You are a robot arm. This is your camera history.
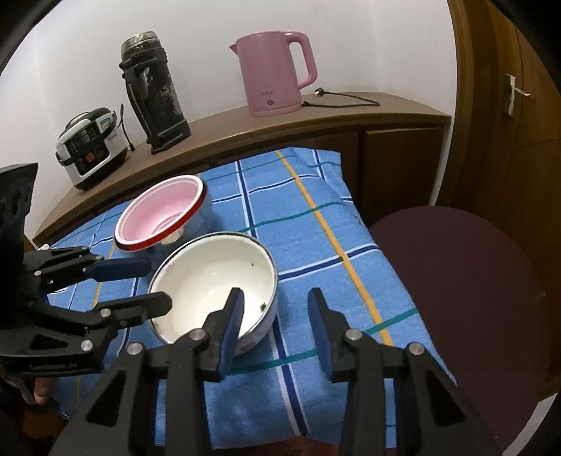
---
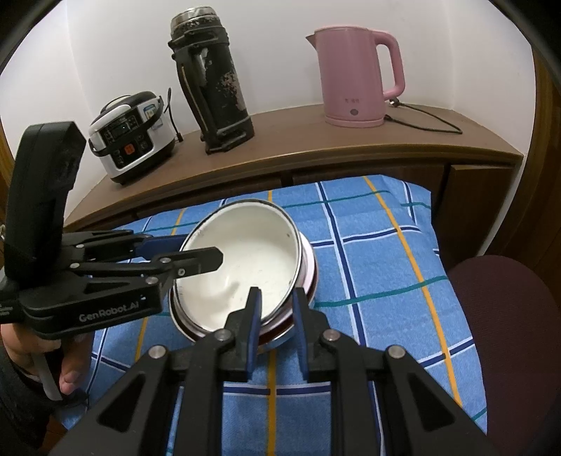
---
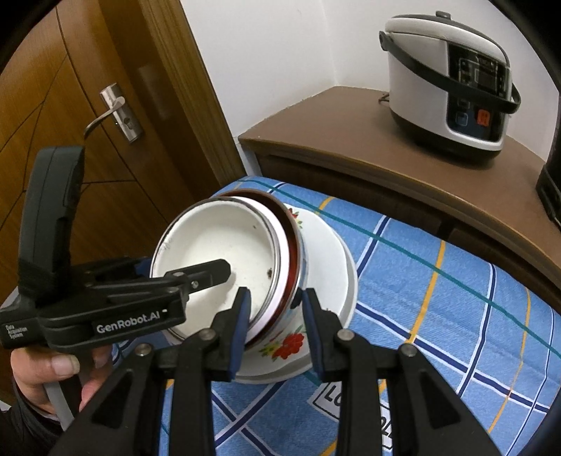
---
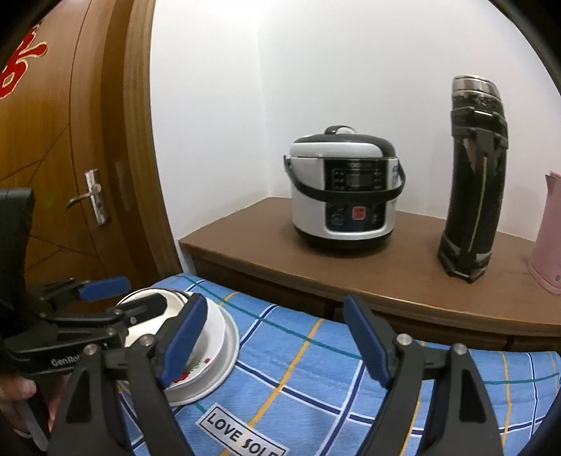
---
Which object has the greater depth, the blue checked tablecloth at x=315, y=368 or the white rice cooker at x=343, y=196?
The white rice cooker.
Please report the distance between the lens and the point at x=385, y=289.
Approximately 0.27 m.
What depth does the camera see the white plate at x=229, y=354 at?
Approximately 0.23 m.
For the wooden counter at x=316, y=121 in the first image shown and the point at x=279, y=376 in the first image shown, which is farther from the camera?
The wooden counter at x=316, y=121 in the first image shown.
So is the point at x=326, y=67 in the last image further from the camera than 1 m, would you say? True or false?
False.
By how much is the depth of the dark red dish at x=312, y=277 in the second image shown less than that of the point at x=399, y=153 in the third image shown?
0.09 m.
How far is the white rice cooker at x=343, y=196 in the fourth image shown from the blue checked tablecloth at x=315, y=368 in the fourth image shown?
Approximately 0.24 m.
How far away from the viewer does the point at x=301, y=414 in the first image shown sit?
Approximately 0.11 m.
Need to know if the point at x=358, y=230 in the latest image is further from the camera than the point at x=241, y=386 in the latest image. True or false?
True.
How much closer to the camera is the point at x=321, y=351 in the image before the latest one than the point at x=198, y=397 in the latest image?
0.10 m.
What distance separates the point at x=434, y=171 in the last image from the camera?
Approximately 0.45 m.
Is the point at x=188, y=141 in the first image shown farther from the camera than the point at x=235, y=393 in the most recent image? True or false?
True.
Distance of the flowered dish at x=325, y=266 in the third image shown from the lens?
Approximately 0.18 m.
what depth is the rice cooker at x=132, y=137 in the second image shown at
Approximately 0.36 m.
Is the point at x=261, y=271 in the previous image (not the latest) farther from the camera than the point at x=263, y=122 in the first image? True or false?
False.
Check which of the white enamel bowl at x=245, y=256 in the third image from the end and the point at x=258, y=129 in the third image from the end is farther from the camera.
The point at x=258, y=129 in the third image from the end.
